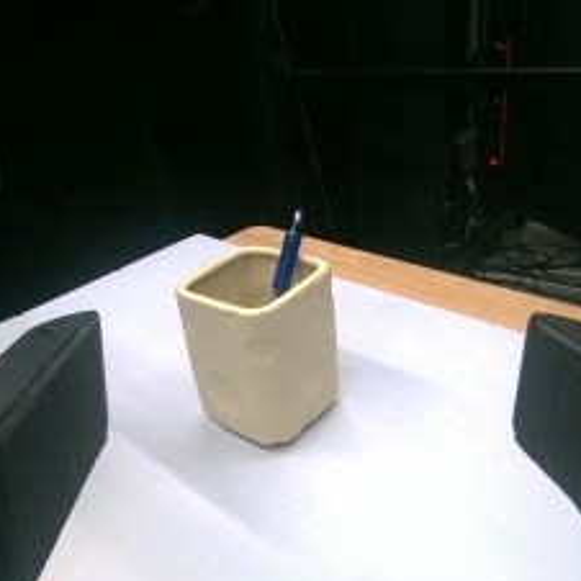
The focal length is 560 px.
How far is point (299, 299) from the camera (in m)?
0.333
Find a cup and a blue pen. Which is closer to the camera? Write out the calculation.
Cup: at (258, 335), depth ≈ 32.3 cm
Blue pen: at (284, 258), depth ≈ 37.0 cm
Comparison: 32.3 < 37.0
Answer: cup
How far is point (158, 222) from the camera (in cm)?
136.3
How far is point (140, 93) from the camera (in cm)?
122.9
